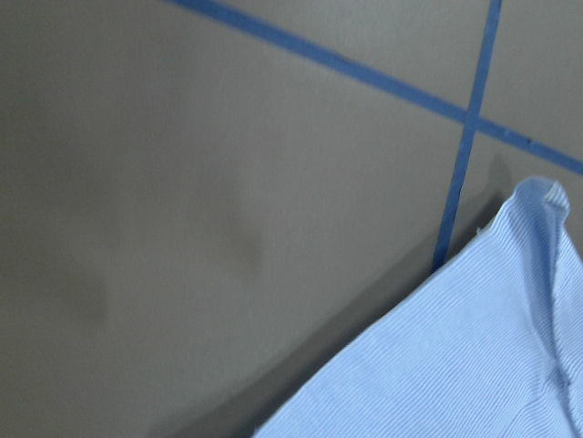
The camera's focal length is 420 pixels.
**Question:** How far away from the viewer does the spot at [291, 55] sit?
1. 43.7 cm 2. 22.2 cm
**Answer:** 2

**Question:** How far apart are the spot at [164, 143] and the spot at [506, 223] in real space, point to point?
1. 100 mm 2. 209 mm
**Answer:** 2

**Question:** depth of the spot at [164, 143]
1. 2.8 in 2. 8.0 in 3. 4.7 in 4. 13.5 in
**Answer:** 2

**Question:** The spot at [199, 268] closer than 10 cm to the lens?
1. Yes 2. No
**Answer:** 2

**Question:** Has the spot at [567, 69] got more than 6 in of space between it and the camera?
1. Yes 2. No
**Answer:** 1

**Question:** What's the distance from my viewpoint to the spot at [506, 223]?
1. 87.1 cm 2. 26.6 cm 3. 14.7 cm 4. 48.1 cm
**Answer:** 2

